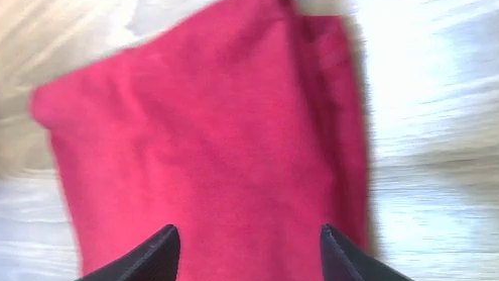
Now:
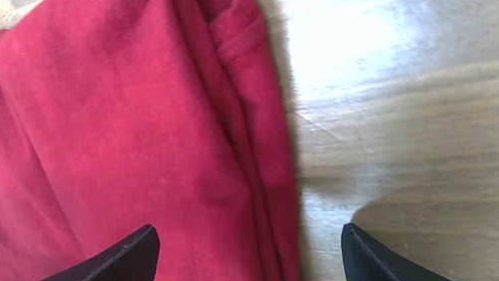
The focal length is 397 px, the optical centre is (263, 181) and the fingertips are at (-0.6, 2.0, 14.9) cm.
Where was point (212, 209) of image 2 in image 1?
[297, 191]
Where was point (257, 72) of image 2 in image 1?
[343, 81]
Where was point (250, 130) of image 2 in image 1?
[336, 127]
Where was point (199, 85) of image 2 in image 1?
[301, 90]
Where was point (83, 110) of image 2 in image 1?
[200, 108]
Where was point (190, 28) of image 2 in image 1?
[299, 46]
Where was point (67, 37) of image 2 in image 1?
[202, 50]
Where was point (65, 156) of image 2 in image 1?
[176, 151]
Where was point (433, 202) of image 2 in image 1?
[489, 183]
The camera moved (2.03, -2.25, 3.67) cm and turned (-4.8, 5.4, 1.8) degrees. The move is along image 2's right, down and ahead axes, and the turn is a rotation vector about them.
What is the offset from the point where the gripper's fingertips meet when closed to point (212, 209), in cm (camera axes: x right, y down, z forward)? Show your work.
Same point in image 1: (297, 191)
Lens distortion: small
Without the rotation = (297, 191) rotated by (4.8, -5.4, -1.8) degrees = (259, 157)
Shift in y = 157 − 209 = -52 px
Pixels from centre = 157 − 181 = -24 px
Depth = (focal length × move down − pixels from centre × move ahead) ÷ shift = (397 × (-2.25) − (-24) × 3.67) ÷ (-52) = (-893.25 − (-88.08)) ÷ (-52) = -805.17 ÷ (-52) = 15.5 cm
Right of the camera = (x − centre x) × depth ÷ focal length = (212 − 263) × 15.5 ÷ 397 = -2.0 cm
Down from the camera = (y − centre y) × depth ÷ focal length = (209 − 181) × 15.5 ÷ 397 = 1.1 cm
Offset = (right, down, depth) − fingertips = (-2.0, 1.1, 15.5) − (-0.6, 2.0, 14.9) = (-1.4, -0.9, 0.6) cm
If I closed now, would that point be between the fingertips? maybe
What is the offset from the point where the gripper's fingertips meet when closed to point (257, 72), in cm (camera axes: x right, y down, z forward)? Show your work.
Same point in image 1: (343, 81)
Lens distortion: small
Without the rotation = (343, 81) rotated by (4.8, -5.4, -1.8) degrees = (302, 45)
Shift in x = 302 − 257 = 45 px
Pixels from centre = 302 − 263 = 39 px
Depth = (focal length × move right − pixels from centre × move ahead) ÷ shift = (397 × 2.03 − 39 × 3.67) ÷ 45 = (805.91 − 143.13) ÷ 45 = 662.78 ÷ 45 = 14.7 cm
Right of the camera = (x − centre x) × depth ÷ focal length = (257 − 263) × 14.7 ÷ 397 = -0.2 cm
Down from the camera = (y − centre y) × depth ÷ focal length = (72 − 181) × 14.7 ÷ 397 = -4.0 cm
Offset = (right, down, depth) − fingertips = (-0.2, -4.0, 14.7) − (-0.6, 2.0, 14.9) = (0.4, -6.0, -0.2) cm
If I closed now, would that point be between the fingertips? no
